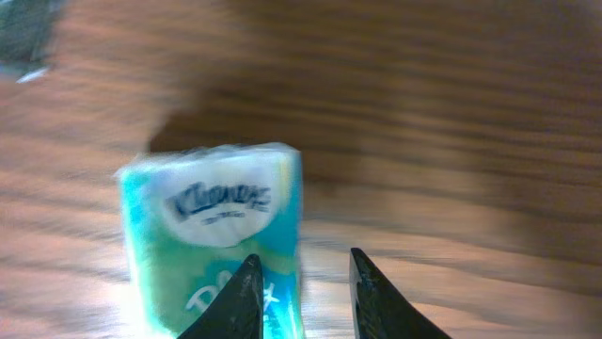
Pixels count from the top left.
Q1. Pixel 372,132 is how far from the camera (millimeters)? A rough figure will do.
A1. Approximately 120 millimetres.

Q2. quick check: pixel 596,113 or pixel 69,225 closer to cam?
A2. Pixel 69,225.

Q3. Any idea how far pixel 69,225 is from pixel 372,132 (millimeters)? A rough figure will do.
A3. Approximately 117 millimetres.

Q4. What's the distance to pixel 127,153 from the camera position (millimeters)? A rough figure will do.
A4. Approximately 108 millimetres.

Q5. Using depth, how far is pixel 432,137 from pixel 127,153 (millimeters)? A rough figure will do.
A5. Approximately 116 millimetres.

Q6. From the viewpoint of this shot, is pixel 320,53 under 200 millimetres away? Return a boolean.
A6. True

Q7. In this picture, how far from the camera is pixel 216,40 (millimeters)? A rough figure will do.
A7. Approximately 108 millimetres.

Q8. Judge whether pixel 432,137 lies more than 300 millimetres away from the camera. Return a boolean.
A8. False

